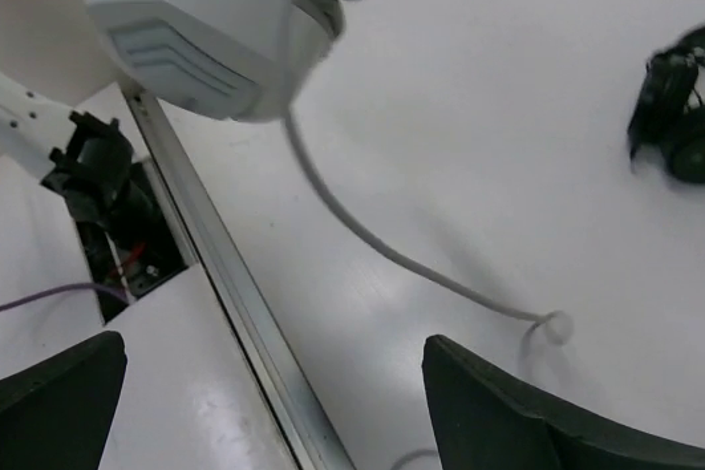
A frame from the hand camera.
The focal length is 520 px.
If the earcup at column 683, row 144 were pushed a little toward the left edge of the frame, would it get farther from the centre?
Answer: no
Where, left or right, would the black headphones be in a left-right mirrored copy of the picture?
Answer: left
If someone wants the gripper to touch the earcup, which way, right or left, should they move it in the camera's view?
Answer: right
